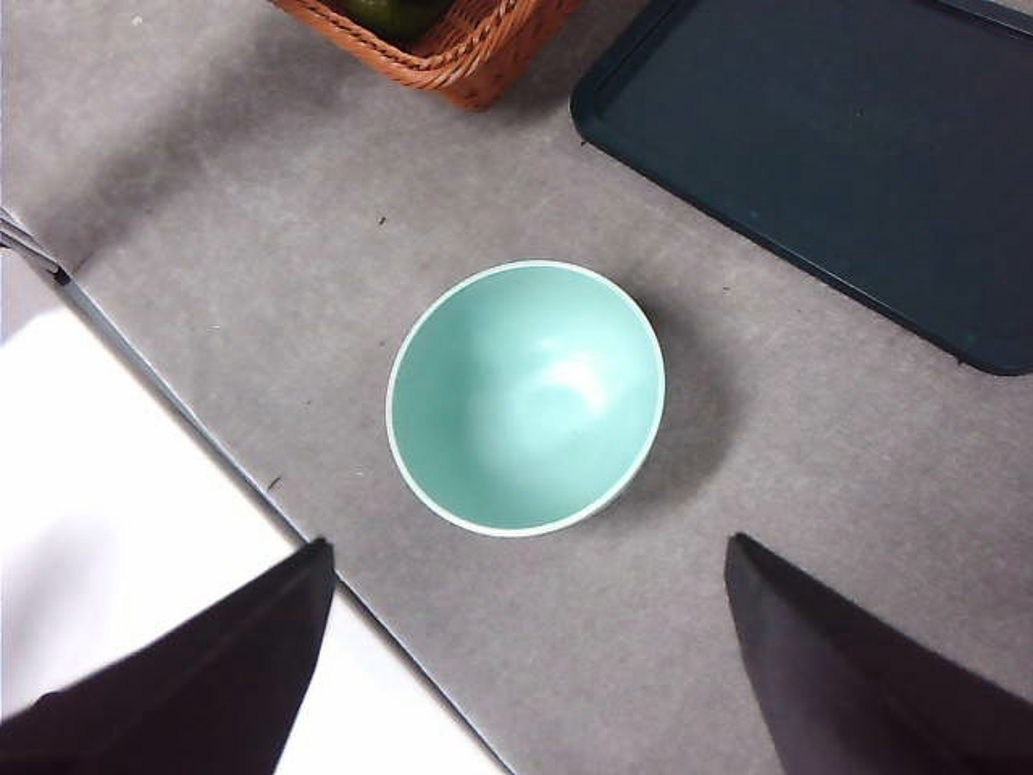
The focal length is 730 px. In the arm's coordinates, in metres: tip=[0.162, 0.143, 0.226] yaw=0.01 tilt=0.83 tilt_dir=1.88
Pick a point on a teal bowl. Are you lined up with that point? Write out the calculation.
Teal bowl: pixel (525, 388)
Where the gripper would land if it went straight down: (675, 647)
Gap right in the image ≈ -0.062 m
Gap up in the image ≈ 0.117 m
Image right, in the arm's axes = (cos(yaw), sin(yaw)) = (cos(0.01), sin(0.01)) = (1.000, 0.010)
Image up, in the arm's axes = (-sin(yaw), cos(yaw)) = (-0.010, 1.000)
Move = gap right × image right + gap up × image up = -0.062 × (1.000, 0.010) + 0.117 × (-0.010, 1.000) = (-0.063, 0.116) m
Goal = tip + move = (0.162, 0.143) + (-0.063, 0.116) = (0.099, 0.259) m
Length of the move = √((-0.063)² + 0.116²) = 0.132 m
Lined up (within 0.02 m)? 0.132 ≥ 0.02, so no
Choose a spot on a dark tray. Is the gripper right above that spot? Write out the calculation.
Dark tray: pixel (856, 133)
Where the gripper would land if it went straight down: (675, 647)
Gap right in the image ≈ 0.103 m
Gap up in the image ≈ 0.235 m
Image right, in the arm's axes = (cos(yaw), sin(yaw)) = (cos(0.01), sin(0.01)) = (1.000, 0.010)
Image up, in the arm's axes = (-sin(yaw), cos(yaw)) = (-0.010, 1.000)
Move = gap right × image right + gap up × image up = 0.103 × (1.000, 0.010) + 0.235 × (-0.010, 1.000) = (0.101, 0.236) m
Goal = tip + move = (0.162, 0.143) + (0.101, 0.236) = (0.263, 0.379) m
Length of the move = √(0.101² + 0.236²) = 0.257 m
Lined up (within 0.02 m)? 0.257 ≥ 0.02, so no
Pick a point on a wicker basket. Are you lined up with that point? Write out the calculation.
Wicker basket: pixel (472, 55)
Where the gripper would land if it went straight down: (675, 647)
Gap right in the image ≈ -0.072 m
Gap up in the image ≈ 0.270 m
Image right, in the arm's axes = (cos(yaw), sin(yaw)) = (cos(0.01), sin(0.01)) = (1.000, 0.010)
Image up, in the arm's axes = (-sin(yaw), cos(yaw)) = (-0.010, 1.000)
Move = gap right × image right + gap up × image up = -0.072 × (1.000, 0.010) + 0.270 × (-0.010, 1.000) = (-0.075, 0.269) m
Goal = tip + move = (0.162, 0.143) + (-0.075, 0.269) = (0.087, 0.412) m
Length of the move = √((-0.075)² + 0.269²) = 0.279 m
Lined up (within 0.02 m)? 0.279 ≥ 0.02, so no
